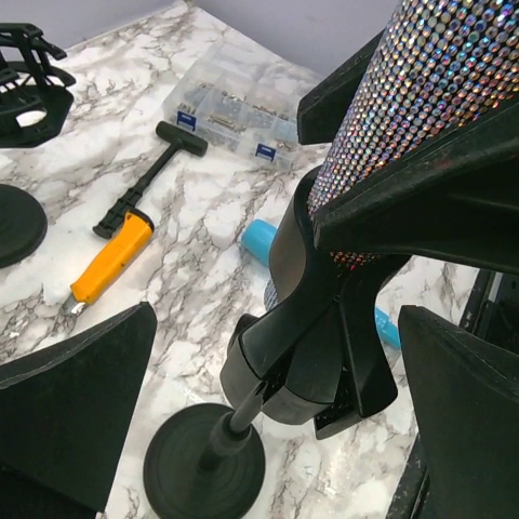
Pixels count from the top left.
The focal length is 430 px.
Q: If the orange handle stays put, which way does the teal microphone go to reach it, right or left?
A: Left.
Q: In this gripper camera view, is the orange handle too wide to fit between fingers that open to 7 cm?
A: No.
